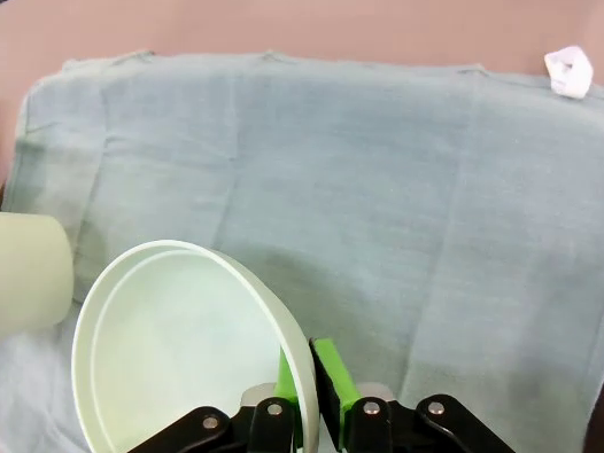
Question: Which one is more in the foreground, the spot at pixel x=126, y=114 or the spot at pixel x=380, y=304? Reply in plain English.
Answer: Of the spot at pixel x=126, y=114 and the spot at pixel x=380, y=304, the camera is closer to the spot at pixel x=380, y=304.

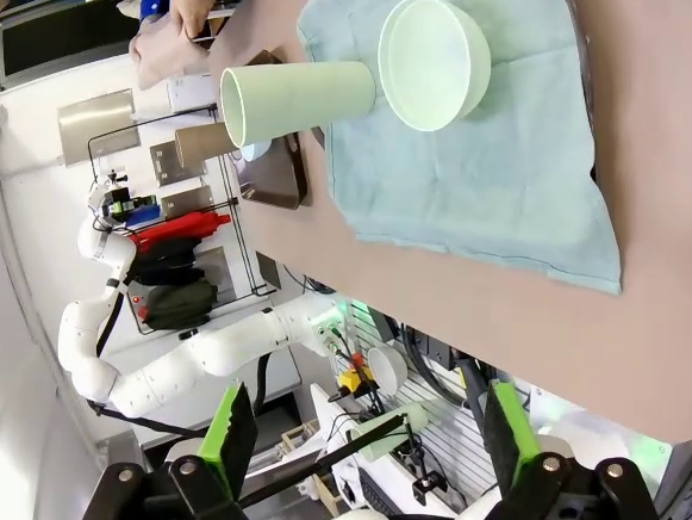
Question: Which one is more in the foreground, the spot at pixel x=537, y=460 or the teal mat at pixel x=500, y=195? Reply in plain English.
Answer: Of the spot at pixel x=537, y=460 and the teal mat at pixel x=500, y=195, the camera is closer to the spot at pixel x=537, y=460.

